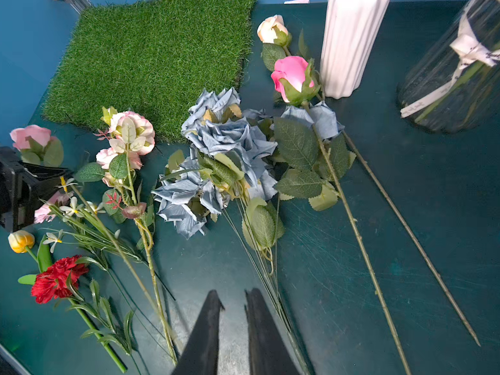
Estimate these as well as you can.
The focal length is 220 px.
<question>i need the depth for the pink rosebud at <290, 67>
(in m)</question>
<answer>It's 0.267 metres away.</answer>
<question>how far is the pink rosebud at <290, 67> off the gripper centerline, left or right? (in m)</question>
<answer>That's 0.074 metres right.</answer>
<question>Report the pink rosebud at <290, 67>'s offset above or below the gripper's aim line in the gripper's frame. (in m)</question>
<answer>A correction of 0.089 metres up.</answer>
